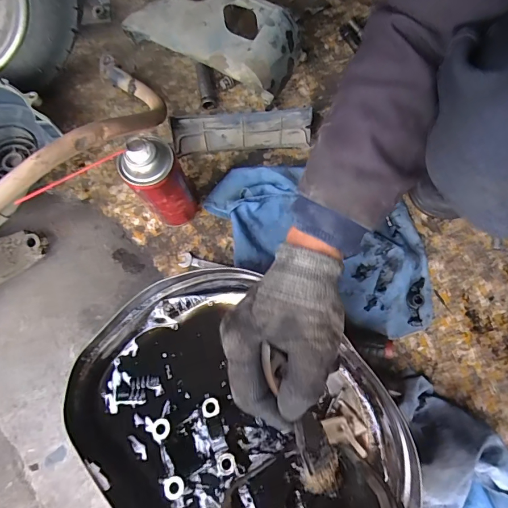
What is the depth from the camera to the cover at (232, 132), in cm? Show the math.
Edge pixels: (172, 135), (311, 126)
Real size parallel to the image plane ≈ 20.7 cm
Size in pixels = sqrt((311 - 172)^2 + (135 - 126)^2) = 139 px
Focal length ≈ 380 px
Depth = focal length * real size / size in pixels = 380 * 20.7 / 139 = 56.6 cm
